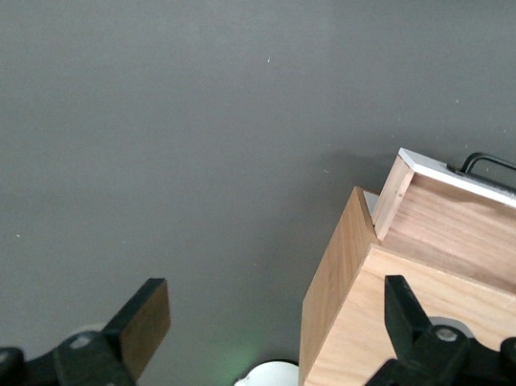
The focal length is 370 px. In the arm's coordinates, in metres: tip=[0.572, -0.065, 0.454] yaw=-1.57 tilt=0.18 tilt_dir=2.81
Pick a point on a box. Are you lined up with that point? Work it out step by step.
Box: at (432, 305)
Where the gripper would land: (311, 126)
Error right in the image ≈ 0.152 m
Error up in the image ≈ -0.188 m
Image right, in the arm's axes = (cos(yaw), sin(yaw)) = (cos(-1.57), sin(-1.57)) = (0.001, -1.000)
Image up, in the arm's axes = (-sin(yaw), cos(yaw)) = (1.000, 0.001)
Move = error right * image right + error up * image up = 0.152 * (0.001, -1.000) + (-0.188) * (1.000, 0.001) = (-0.188, -0.152) m
Goal = tip + move = (0.572, -0.065) + (-0.188, -0.152) = (0.384, -0.217) m
Length of the move = sqrt((-0.188)^2 + (-0.152)^2) = 0.242 m
Lined up (within 0.02 m)? 0.242 >= 0.02, so no
